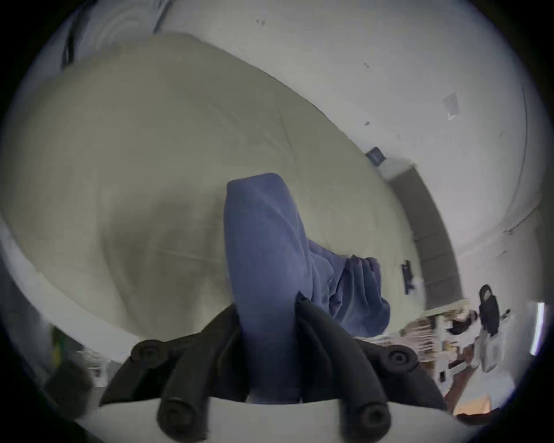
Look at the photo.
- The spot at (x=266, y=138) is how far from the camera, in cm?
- 34.8 cm
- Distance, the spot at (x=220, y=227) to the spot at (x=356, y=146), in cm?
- 116.7 cm
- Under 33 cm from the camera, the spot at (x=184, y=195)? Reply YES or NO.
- YES
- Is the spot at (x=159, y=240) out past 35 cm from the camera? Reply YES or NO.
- NO
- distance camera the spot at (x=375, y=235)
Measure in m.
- 0.481 m
